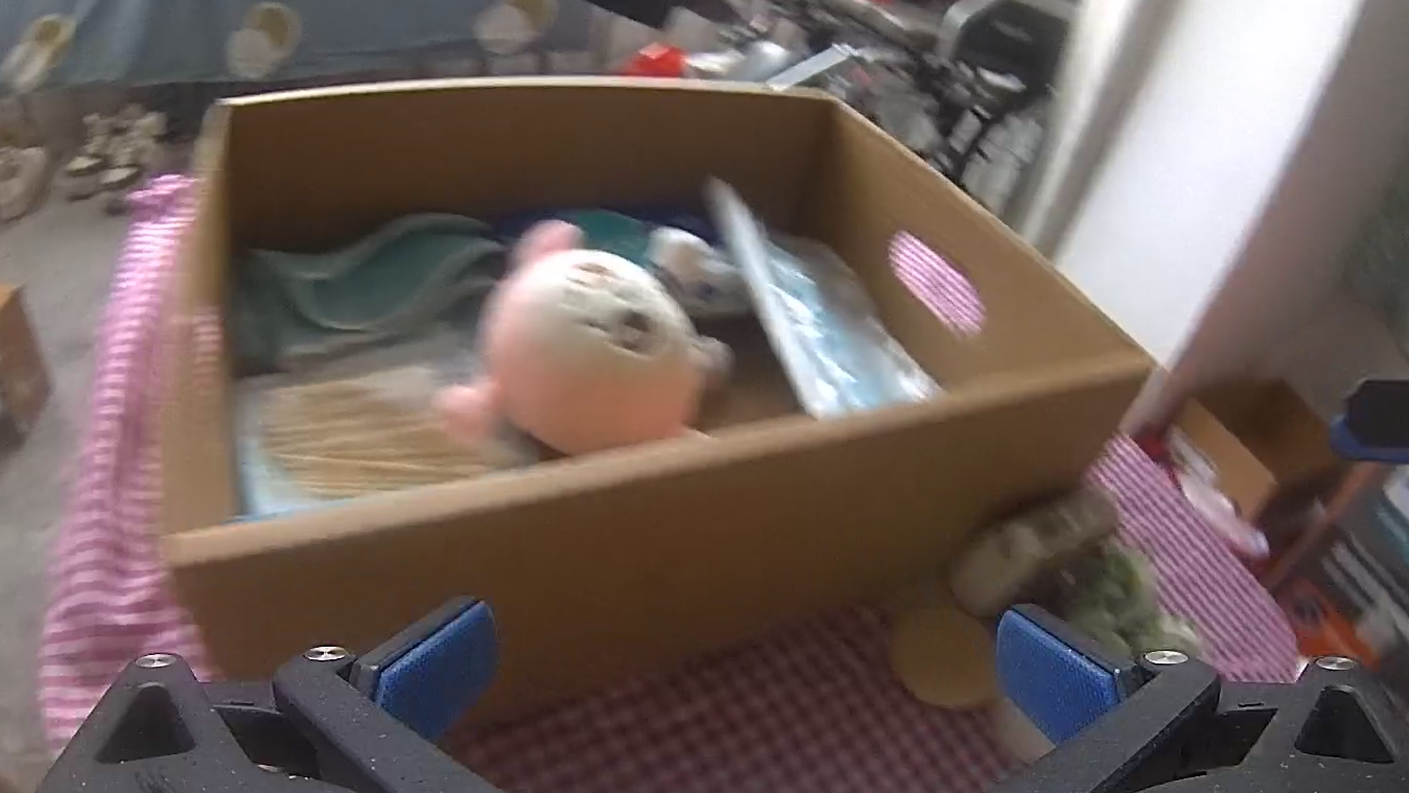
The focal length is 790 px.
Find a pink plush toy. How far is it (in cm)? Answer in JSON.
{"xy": [590, 355], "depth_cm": 27.8}
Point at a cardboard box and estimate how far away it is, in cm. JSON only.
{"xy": [626, 563], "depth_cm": 19.9}
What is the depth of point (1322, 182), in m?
0.84
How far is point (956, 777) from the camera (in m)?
0.26
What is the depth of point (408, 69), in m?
1.44
